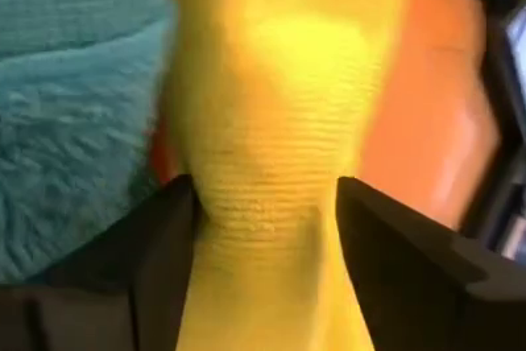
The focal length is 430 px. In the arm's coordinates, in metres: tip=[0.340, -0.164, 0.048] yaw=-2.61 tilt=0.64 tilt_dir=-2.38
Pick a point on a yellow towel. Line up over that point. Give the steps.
Yellow towel: pixel (255, 107)
Where the gripper would land: (277, 193)
Offset right in the picture ≈ -0.006 m
Offset up in the picture ≈ 0.022 m
Picture right, in the arm's axes = (cos(yaw), sin(yaw)) = (cos(-2.61), sin(-2.61)) = (-0.862, -0.507)
Picture up, in the arm's axes = (-sin(yaw), cos(yaw)) = (0.507, -0.862)
Move = offset right × picture right + offset up × picture up = -0.006 × (-0.862, -0.507) + 0.022 × (0.507, -0.862) = (0.016, -0.016) m
New position = tip + move = (0.340, -0.164) + (0.016, -0.016) = (0.356, -0.180) m
Length of the move = √(0.016² + (-0.016)²) = 0.023 m
Lined up before the move (within 0.02 m)? 0.023 ≥ 0.02, so no
